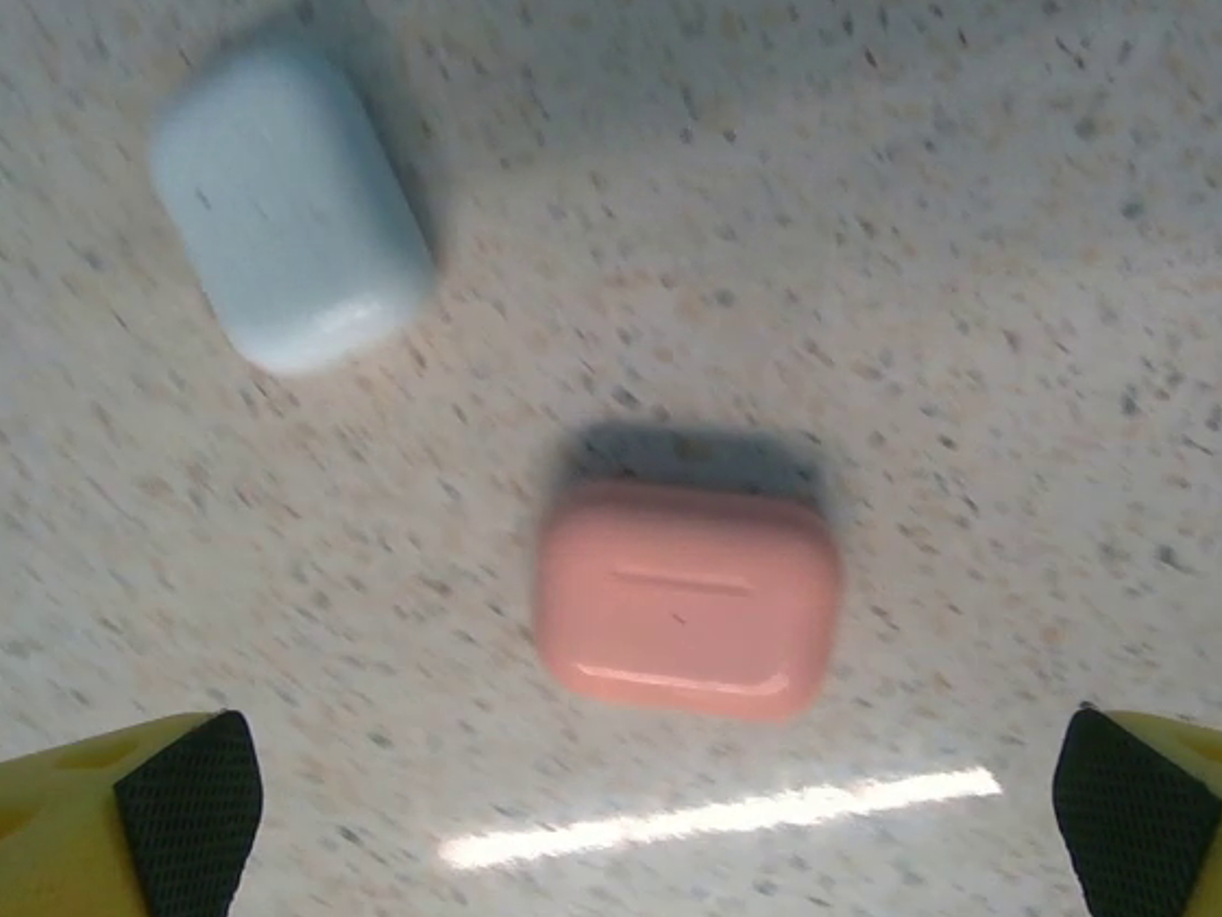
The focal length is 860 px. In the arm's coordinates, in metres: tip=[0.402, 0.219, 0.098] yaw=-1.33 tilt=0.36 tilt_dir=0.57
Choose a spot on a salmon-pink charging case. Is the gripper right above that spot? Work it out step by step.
Salmon-pink charging case: pixel (689, 600)
Where the gripper would land: (694, 584)
Offset right in the picture: about -0.001 m
Offset up in the picture: about -0.003 m
Picture right, in the arm's axes = (cos(yaw), sin(yaw)) = (cos(-1.33), sin(-1.33)) = (0.238, -0.971)
Picture up, in the arm's axes = (-sin(yaw), cos(yaw)) = (0.971, 0.238)
Move = offset right * picture right + offset up * picture up = -0.001 * (0.238, -0.971) + (-0.003) * (0.971, 0.238) = (-0.003, 0.000) m
New position = tip + move = (0.402, 0.219) + (-0.003, 0.000) = (0.399, 0.219) m
Length of the move = sqrt((-0.003)^2 + 0.000^2) = 0.003 m
Lined up (within 0.02 m)? 0.003 < 0.02, so yes
